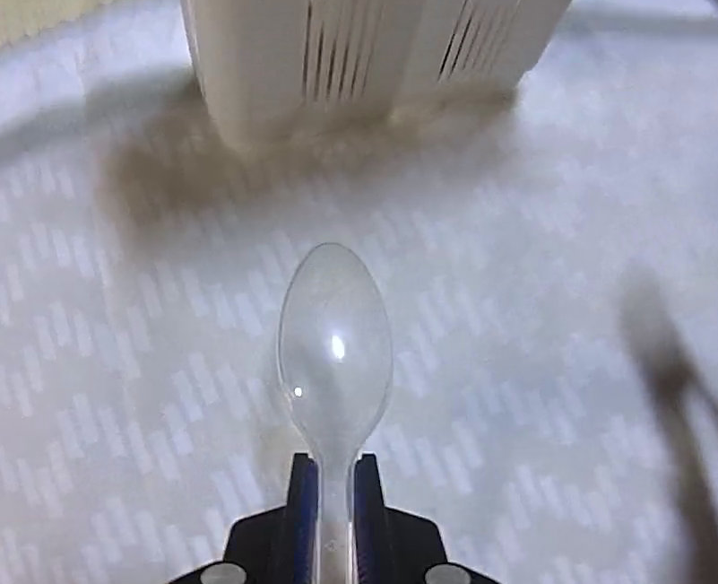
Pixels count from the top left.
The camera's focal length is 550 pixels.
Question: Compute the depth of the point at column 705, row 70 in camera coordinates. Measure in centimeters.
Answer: 25.4 cm.

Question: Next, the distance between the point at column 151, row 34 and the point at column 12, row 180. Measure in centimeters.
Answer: 8.5 cm.

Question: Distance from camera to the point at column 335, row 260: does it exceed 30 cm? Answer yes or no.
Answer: No.

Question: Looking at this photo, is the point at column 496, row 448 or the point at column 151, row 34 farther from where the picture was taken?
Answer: The point at column 151, row 34.

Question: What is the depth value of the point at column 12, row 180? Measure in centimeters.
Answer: 17.3 cm.

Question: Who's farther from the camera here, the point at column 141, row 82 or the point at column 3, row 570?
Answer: The point at column 141, row 82.

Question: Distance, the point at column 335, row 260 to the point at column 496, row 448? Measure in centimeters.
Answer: 7.7 cm.

